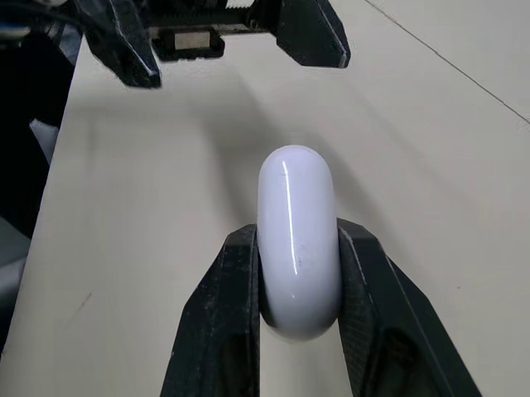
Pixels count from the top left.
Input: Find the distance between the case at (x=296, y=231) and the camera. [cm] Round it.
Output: 8 centimeters.
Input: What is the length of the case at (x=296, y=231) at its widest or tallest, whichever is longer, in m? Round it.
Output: 0.05 meters.
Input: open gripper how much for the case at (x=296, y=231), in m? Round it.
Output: 0.02 meters.
